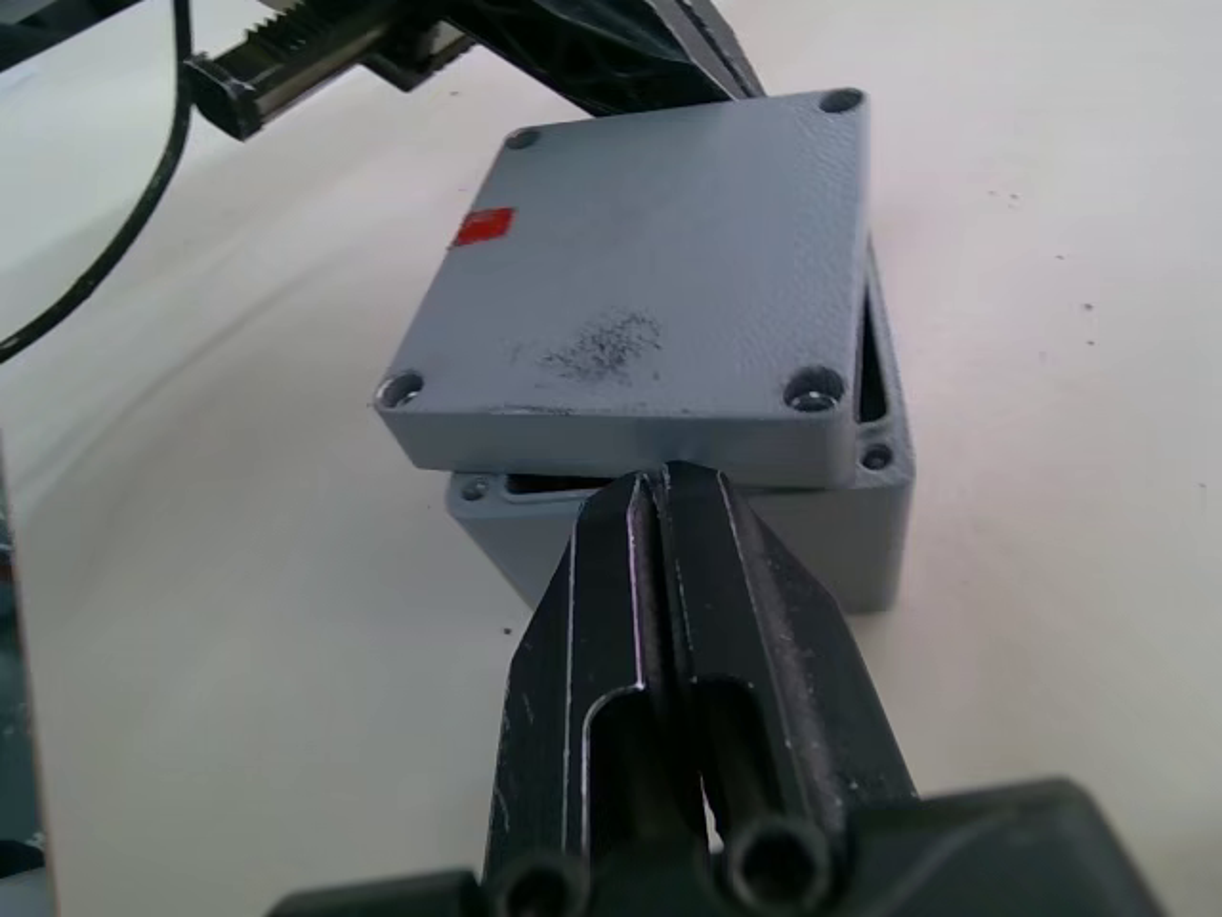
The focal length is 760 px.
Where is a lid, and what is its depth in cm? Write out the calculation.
Location: (638, 289)
Endpoints: (441, 270), (866, 291)
Size in pixels = sqrt((866 - 441)^2 + (291 - 270)^2) = 426 px
True size ≈ 6.7 cm
Depth = focal length * true size / size in pixels = 760 * 6.7 / 426 = 12.0 cm
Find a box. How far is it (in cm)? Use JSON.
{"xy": [839, 526], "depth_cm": 10.7}
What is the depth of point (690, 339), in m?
0.10
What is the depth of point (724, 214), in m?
0.12
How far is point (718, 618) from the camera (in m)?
0.07
